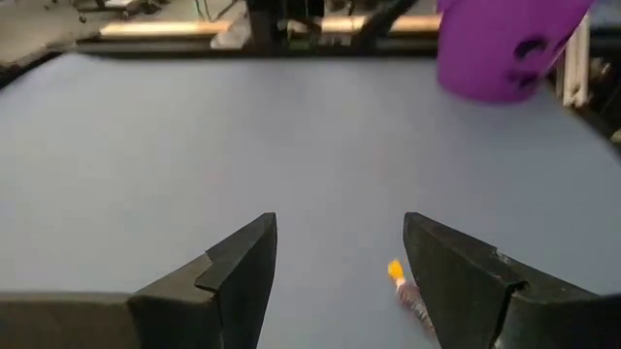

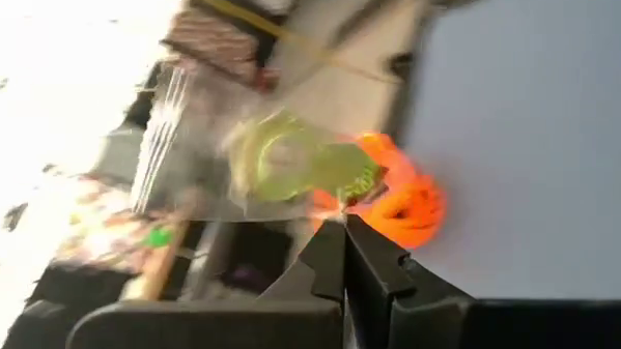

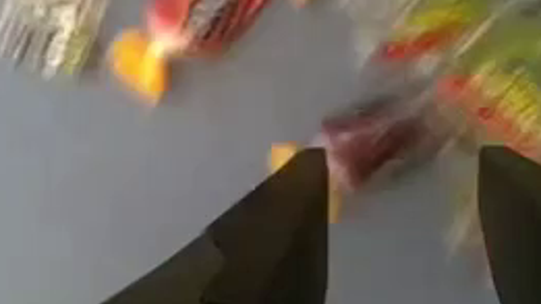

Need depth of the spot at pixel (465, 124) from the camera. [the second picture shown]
Roughly 46.5 centimeters from the viewpoint.
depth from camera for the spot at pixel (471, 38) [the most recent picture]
It's 13.9 centimeters away.
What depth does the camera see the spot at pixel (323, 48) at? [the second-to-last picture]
382.0 centimeters, roughly.
